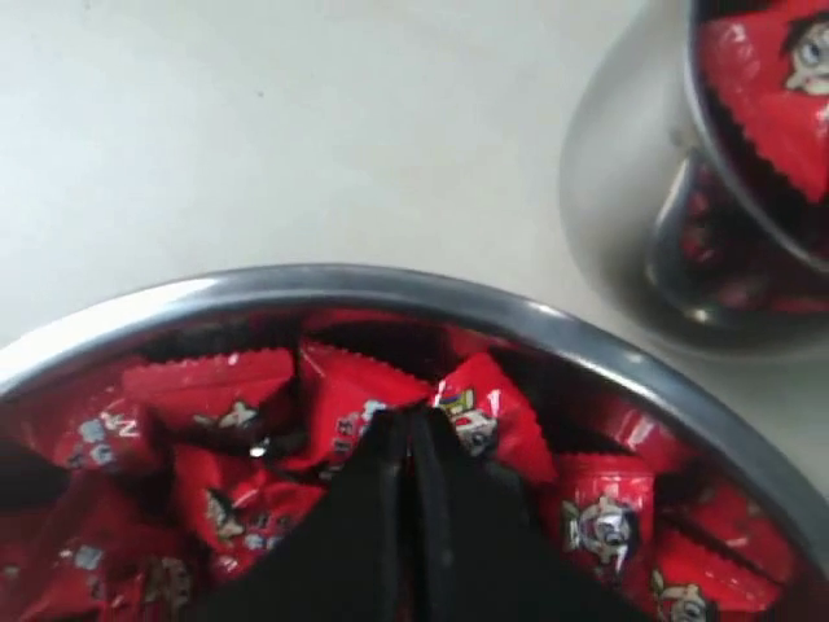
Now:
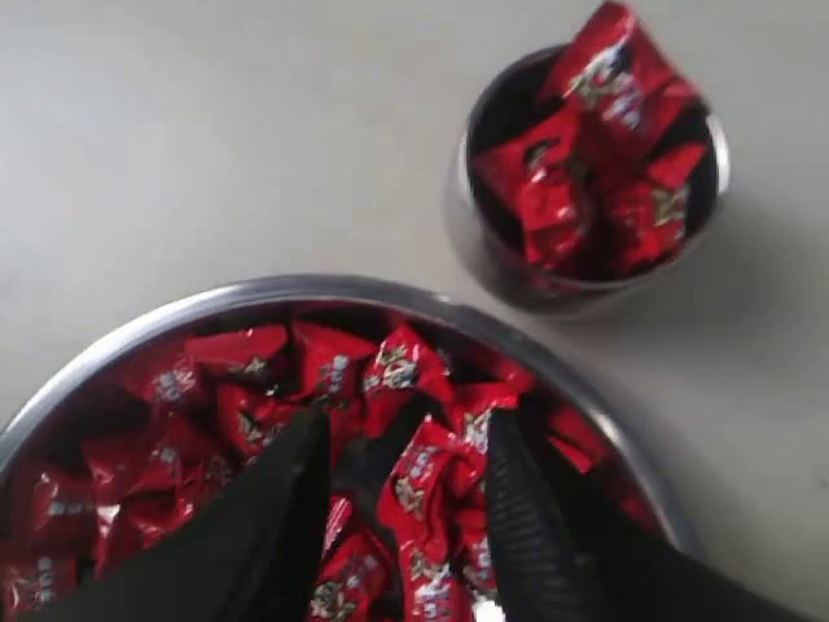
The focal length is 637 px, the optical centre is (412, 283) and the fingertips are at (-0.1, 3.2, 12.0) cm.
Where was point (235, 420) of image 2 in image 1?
[200, 502]
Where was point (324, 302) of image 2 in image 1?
[356, 312]
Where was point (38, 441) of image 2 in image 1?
out of view
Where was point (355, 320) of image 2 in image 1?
[400, 346]
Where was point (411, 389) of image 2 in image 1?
[487, 459]
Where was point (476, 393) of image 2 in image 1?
[586, 470]
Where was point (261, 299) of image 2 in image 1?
[253, 299]
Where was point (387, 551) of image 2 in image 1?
out of view
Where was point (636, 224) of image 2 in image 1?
out of view
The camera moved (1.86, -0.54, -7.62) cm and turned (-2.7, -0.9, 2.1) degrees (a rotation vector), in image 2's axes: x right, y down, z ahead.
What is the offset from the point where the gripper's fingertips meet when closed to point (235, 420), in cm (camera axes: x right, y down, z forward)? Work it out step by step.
Same point in image 1: (200, 502)
Lens distortion: small
With the camera's turn undone = (200, 502) rotated by (2.7, 0.9, -2.1) degrees = (222, 475)
Disparity in y = 475 - 420 = 55 px
Pixels from centre = 475 - 283 = 192 px
Depth = (focal length * move down - pixels from centre * move ahead) / disparity = (637 * (-0.54) - 192 * (-7.62)) / 55 = (-343.98 - (-1463.04)) / 55 = 1119.06 / 55 = 20.3 cm
Right of the camera = (x - centre x) * depth / focal length = (235 - 412) * 20.3 / 637 = -5.6 cm
Down from the camera = (y - centre y) * depth / focal length = (420 - 283) * 20.3 / 637 = 4.4 cm
From the fingertips = (right, down, depth) - fingertips = (-5.6, 4.4, 20.3) - (-0.1, 3.2, 12.0) = (-5.5, 1.2, 8.3) cm
Would the fingertips close on that exact spot? no
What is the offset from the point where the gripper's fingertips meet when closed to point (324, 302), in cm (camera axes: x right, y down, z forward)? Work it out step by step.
Same point in image 1: (356, 312)
Lens distortion: small
With the camera's turn undone = (356, 312) rotated by (2.7, 0.9, -2.1) degrees = (367, 284)
Disparity in x = 367 - 324 = 43 px
Pixels from centre = 367 - 412 = -45 px
Depth = (focal length * move right - pixels from centre * move ahead) / disparity = (637 * 1.86 - (-45) * (-7.62)) / 43 = (1184.82 - 342.9) / 43 = 841.92 / 43 = 19.6 cm
Right of the camera = (x - centre x) * depth / focal length = (324 - 412) * 19.6 / 637 = -2.7 cm
Down from the camera = (y - centre y) * depth / focal length = (302 - 283) * 19.6 / 637 = 0.6 cm
From the fingertips = (right, down, depth) - fingertips = (-2.7, 0.6, 19.6) - (-0.1, 3.2, 12.0) = (-2.6, -2.6, 7.6) cm
Would the fingertips close on that exact spot? no
